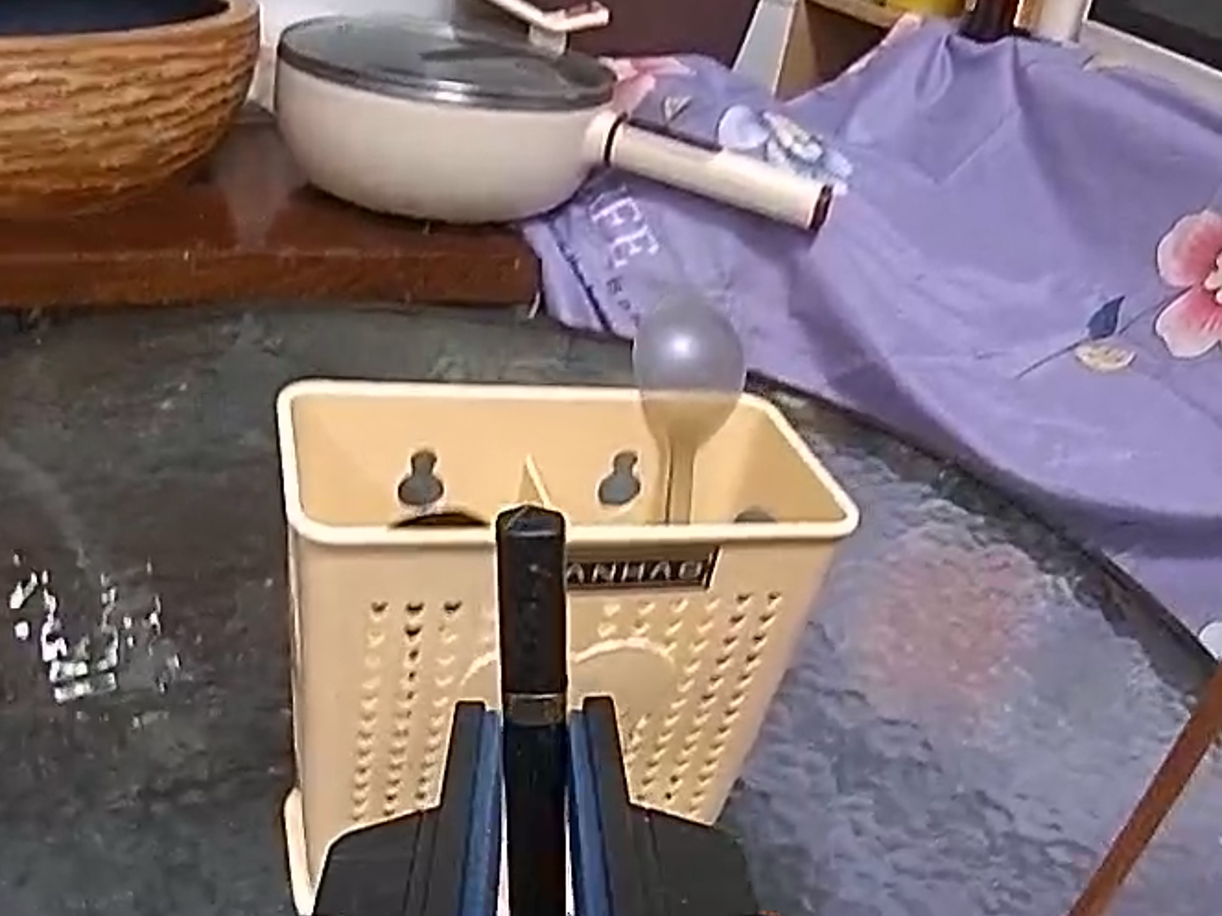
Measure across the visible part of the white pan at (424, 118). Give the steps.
Actual size ≈ 41.2 cm
Edge pixels: (274, 98), (792, 172)
Size in pixels = sqrt((792 - 274)^2 + (172 - 98)^2) = 523 px
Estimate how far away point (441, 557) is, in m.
0.254
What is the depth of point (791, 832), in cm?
39.0
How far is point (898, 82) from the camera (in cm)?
111.7
